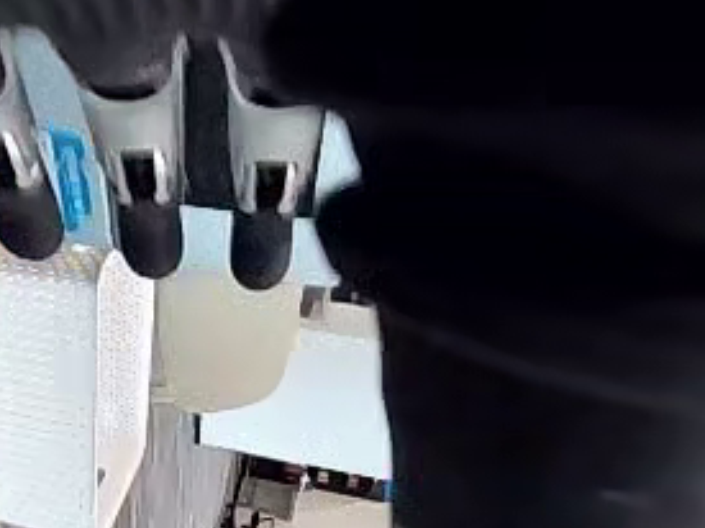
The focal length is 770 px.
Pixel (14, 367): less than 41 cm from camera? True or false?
False
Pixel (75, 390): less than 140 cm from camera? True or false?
True
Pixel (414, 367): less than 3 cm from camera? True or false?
False
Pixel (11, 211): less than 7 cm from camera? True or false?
False
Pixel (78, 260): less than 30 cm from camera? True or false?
False
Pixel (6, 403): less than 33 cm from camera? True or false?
False
